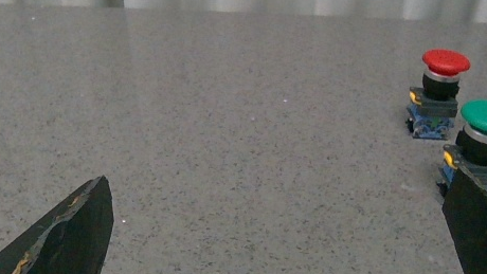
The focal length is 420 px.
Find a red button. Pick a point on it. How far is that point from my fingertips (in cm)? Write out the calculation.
Where the fingertips would meet: pixel (270, 187), depth ≈ 10.2 cm
Red button: pixel (447, 62), depth ≈ 35.2 cm
Ahead = object depth − fingertip depth = 35.2 − 10.2 = 25.0 cm
Right of the fingertips ≈ 17.0 cm
Down from the fingertips ≈ -5.1 cm
Total distance = √(ahead² + right² + down²) = √(25.0² + 17.0² + (-5.1)²) = 30.7 cm
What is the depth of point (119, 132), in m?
0.388
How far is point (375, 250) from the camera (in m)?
0.273
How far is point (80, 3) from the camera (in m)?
0.705
